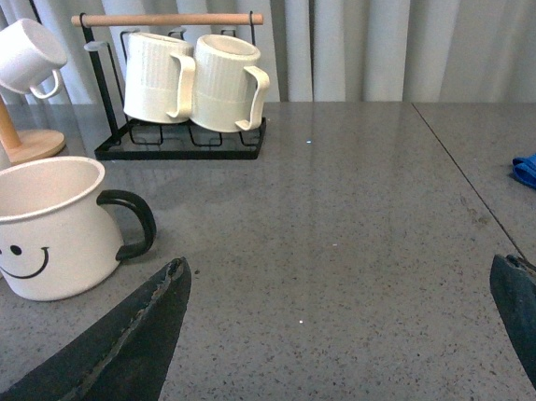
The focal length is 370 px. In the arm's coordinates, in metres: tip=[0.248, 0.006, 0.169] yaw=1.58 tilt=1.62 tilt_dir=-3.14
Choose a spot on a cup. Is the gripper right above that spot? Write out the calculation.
Cup: at (61, 237)
Where the gripper would land: below the image
Gap right in the image ~ -0.183 m
Gap up in the image ~ 0.139 m
Image right, in the arm's axes = (cos(yaw), sin(yaw)) = (cos(1.58), sin(1.58)) = (-0.009, 1.000)
Image up, in the arm's axes = (-sin(yaw), cos(yaw)) = (-1.000, -0.009)
Move = gap right * image right + gap up * image up = -0.183 * (-0.009, 1.000) + 0.139 * (-1.000, -0.009) = (-0.137, -0.184) m
Goal = tip + move = (0.248, 0.006) + (-0.137, -0.184) = (0.111, -0.178) m
Length of the move = sqrt((-0.137)**2 + (-0.184)**2) = 0.229 m
Lined up (within 0.02 m)? 0.229 >= 0.02, so no
